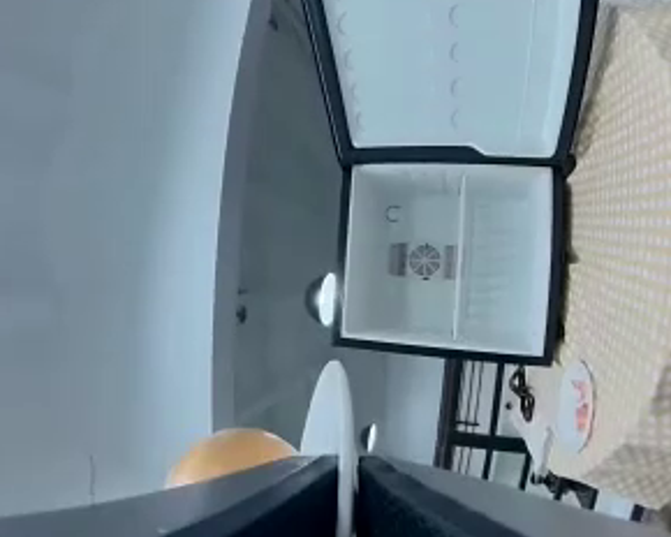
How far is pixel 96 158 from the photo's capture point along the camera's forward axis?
7.138ft

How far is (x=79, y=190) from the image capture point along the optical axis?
7.236 feet

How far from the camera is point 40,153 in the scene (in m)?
2.14

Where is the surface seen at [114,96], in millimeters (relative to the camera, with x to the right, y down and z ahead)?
(-1577, -1243, 2154)

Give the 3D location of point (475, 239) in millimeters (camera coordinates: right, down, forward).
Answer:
(351, -76, 841)

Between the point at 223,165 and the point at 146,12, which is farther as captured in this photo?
the point at 146,12

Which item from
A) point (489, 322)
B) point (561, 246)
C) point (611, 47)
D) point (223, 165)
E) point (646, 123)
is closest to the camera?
point (646, 123)

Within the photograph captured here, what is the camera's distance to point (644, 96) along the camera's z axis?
0.35m

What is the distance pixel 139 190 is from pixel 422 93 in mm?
2010

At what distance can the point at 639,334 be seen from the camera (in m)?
0.36

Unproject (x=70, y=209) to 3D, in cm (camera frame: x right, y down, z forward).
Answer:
(-194.2, -45.2, 222.7)

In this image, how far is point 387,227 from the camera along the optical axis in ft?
3.12

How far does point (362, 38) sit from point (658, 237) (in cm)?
53.1

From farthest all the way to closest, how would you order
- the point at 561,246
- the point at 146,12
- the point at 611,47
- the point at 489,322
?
the point at 146,12 > the point at 489,322 > the point at 561,246 > the point at 611,47

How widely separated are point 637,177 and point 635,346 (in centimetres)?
23.1

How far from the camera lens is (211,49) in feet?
6.22

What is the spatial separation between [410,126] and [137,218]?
1959 millimetres

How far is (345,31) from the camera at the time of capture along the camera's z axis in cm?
53.0

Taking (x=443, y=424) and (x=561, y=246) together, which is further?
(x=443, y=424)

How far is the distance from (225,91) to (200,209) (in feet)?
2.24

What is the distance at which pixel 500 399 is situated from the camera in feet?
4.96

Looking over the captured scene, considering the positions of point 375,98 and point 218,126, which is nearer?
point 375,98

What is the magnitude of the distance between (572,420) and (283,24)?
4.57 m
